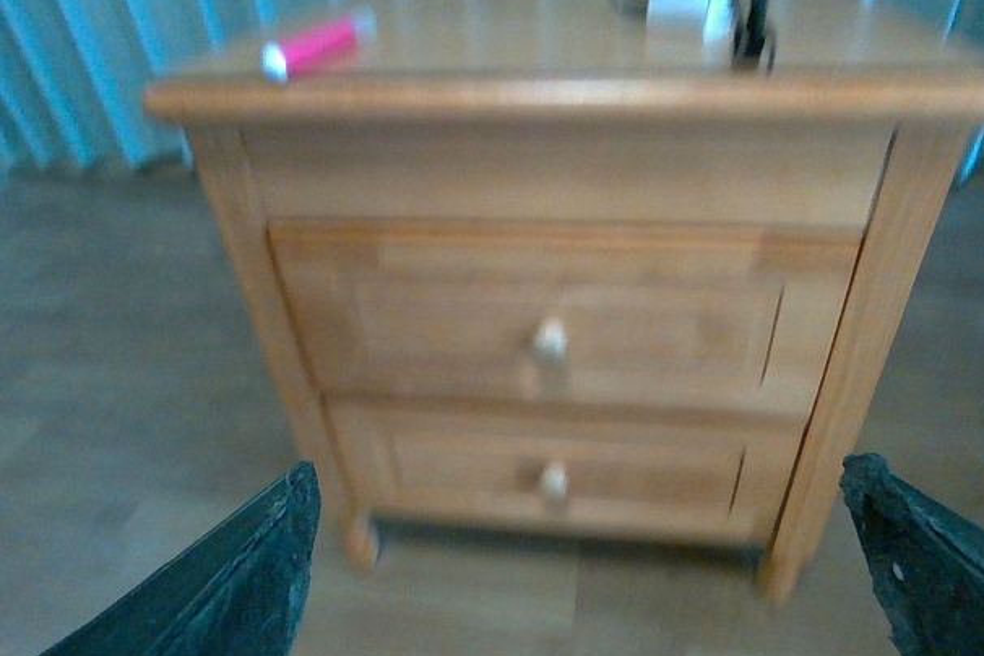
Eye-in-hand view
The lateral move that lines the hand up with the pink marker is 141 mm to the left.
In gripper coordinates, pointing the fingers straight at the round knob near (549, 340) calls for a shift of 11 mm to the right and 156 mm down.
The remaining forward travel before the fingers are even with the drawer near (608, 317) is 308 mm.
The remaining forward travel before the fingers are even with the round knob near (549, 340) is 305 mm.
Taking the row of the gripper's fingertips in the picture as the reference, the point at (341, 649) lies below it.
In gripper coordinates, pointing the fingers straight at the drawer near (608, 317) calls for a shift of 50 mm to the right and 140 mm down.
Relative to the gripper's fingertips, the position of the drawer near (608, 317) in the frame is higher.
